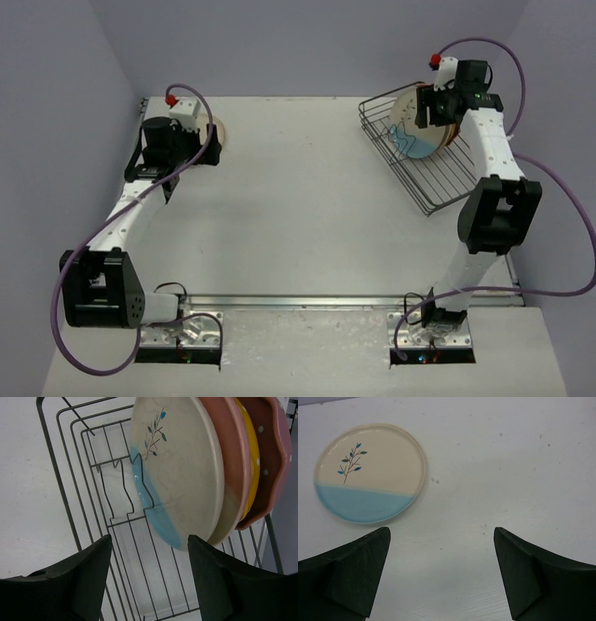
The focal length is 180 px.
range to the spot at (180,411) (millimetres): 169
distance between the rack at (93,490) and the spot at (180,411) (millimetres): 225
camera depth of the spot at (131,456) (millimetres): 319
